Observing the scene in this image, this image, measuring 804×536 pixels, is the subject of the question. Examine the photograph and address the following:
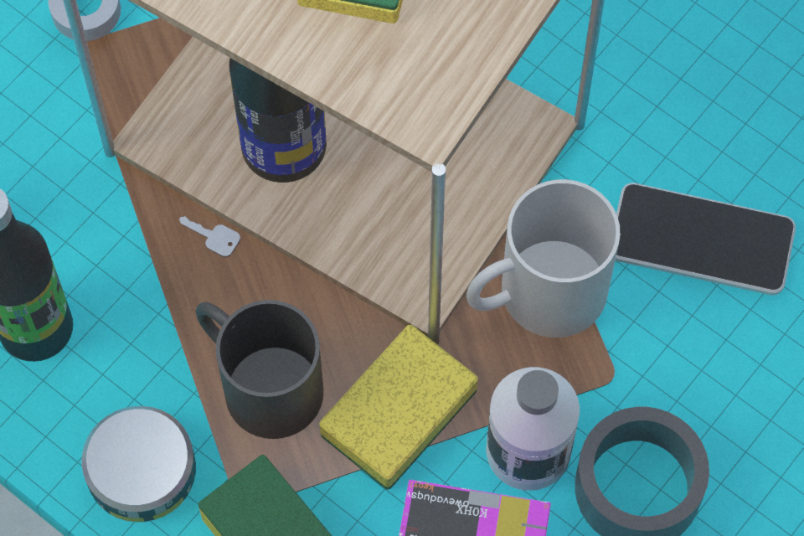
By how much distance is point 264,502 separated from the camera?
1.724 meters

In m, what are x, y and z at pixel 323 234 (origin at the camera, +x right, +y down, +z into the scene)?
(-0.063, -0.027, 1.843)

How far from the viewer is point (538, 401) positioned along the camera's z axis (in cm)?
165.3

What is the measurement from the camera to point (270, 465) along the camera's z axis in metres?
1.736

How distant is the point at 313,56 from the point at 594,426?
41.1 cm

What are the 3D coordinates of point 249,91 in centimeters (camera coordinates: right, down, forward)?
(-11.5, -13.3, 173.3)

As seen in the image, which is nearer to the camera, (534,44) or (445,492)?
(445,492)

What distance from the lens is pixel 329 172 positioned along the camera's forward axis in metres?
1.865

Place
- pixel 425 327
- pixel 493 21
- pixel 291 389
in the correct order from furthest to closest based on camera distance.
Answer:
pixel 425 327, pixel 291 389, pixel 493 21

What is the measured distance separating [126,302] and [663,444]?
1.444ft

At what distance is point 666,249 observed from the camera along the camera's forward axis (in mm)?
1842

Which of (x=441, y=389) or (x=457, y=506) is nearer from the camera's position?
(x=457, y=506)

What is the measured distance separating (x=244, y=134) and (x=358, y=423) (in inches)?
9.76

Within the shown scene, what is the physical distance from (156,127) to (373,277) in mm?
223

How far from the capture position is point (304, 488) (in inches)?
69.67

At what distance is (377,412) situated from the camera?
5.786 ft

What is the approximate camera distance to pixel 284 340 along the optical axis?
179.4cm
